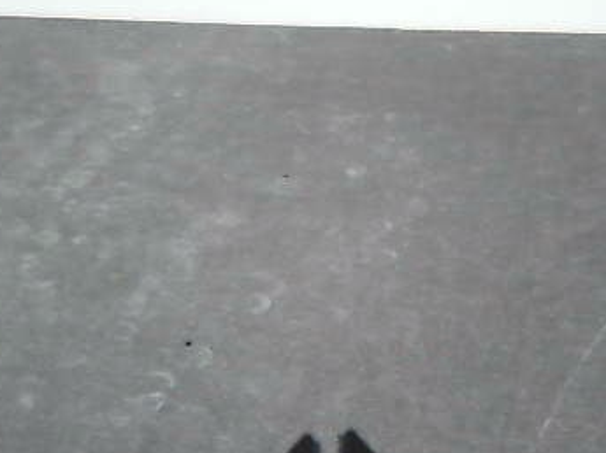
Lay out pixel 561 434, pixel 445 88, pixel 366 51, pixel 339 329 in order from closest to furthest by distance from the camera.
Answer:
pixel 561 434, pixel 339 329, pixel 445 88, pixel 366 51

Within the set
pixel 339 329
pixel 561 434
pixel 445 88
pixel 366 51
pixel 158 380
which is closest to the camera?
pixel 561 434

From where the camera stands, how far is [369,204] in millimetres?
433

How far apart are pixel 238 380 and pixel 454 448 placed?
0.289 ft

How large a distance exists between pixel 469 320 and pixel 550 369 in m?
0.043

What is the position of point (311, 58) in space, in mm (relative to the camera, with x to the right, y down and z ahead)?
(7, -134, 639)

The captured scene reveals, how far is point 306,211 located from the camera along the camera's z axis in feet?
1.405

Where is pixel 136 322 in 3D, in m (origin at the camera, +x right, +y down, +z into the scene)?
(-0.073, 0.042, 0.345)

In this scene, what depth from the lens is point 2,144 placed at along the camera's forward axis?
1.660 feet

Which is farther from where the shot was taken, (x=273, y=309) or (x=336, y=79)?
(x=336, y=79)

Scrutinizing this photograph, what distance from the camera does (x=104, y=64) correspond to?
0.634 m

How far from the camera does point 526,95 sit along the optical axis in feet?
1.847

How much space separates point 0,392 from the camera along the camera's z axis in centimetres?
30.7

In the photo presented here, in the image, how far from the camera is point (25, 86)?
0.594 m

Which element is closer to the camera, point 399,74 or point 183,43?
point 399,74

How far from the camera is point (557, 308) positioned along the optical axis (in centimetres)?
34.8

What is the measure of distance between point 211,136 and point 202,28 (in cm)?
22.4

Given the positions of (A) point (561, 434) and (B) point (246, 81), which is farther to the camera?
(B) point (246, 81)

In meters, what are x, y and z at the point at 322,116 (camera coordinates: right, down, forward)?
(0.013, -0.074, 0.538)

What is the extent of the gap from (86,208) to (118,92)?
0.558 ft

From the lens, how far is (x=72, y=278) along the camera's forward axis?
0.375 m

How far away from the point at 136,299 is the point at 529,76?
371mm

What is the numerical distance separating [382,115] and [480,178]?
0.107 m
